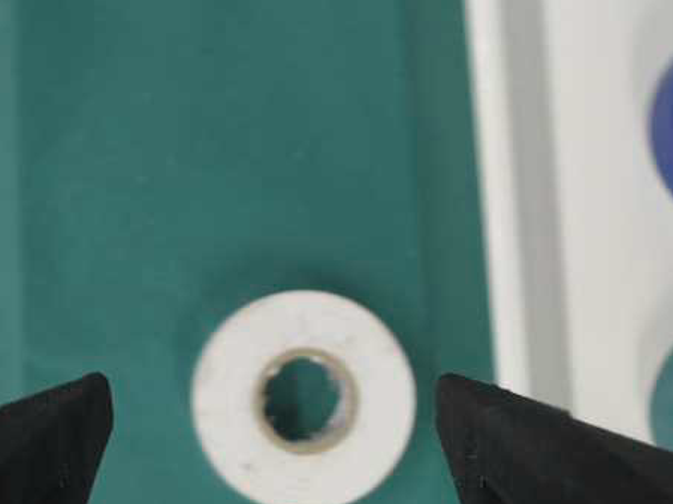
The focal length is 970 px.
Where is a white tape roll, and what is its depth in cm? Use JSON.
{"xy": [302, 400], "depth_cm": 34.1}
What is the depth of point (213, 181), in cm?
33.3
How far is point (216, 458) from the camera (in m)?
0.323
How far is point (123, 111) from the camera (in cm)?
32.8
